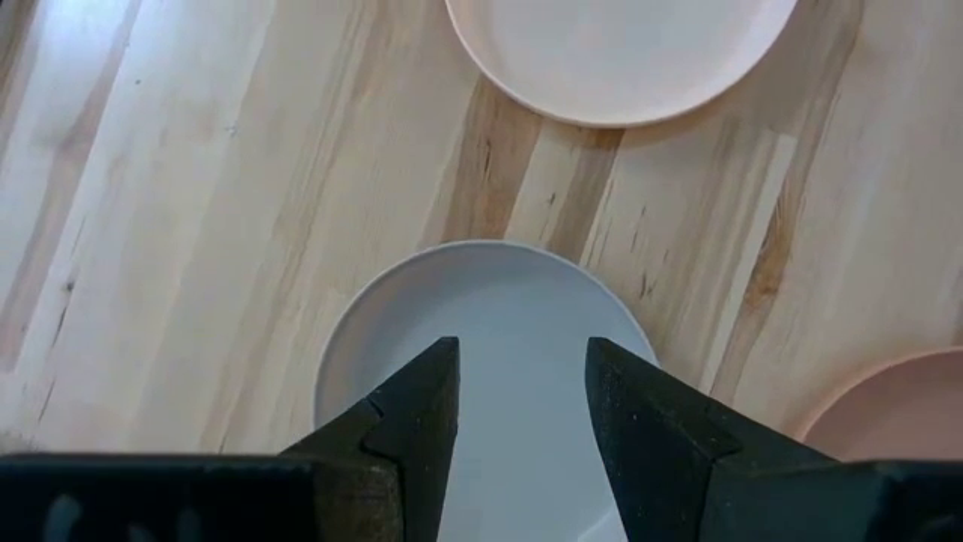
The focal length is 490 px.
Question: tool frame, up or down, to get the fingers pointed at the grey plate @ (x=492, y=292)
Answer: down

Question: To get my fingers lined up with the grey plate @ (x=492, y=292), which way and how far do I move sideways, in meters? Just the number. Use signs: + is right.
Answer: -0.006

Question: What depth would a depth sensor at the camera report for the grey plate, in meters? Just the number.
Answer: 0.271

